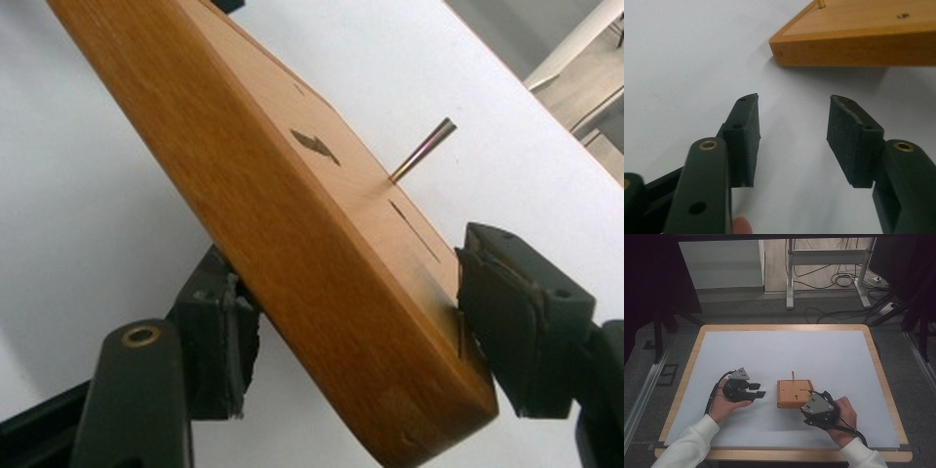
Would you say point <518, 137> lies more than 80 cm from where the camera is? Write 1 for yes and 0 for no. 0
Would you say point <416, 359> lies more than 3 cm from where the camera is? Write 1 for yes and 0 for no. 1
Would you say point <96, 272> lies more than 28 cm from where the camera is? Write 1 for yes and 0 for no. 0
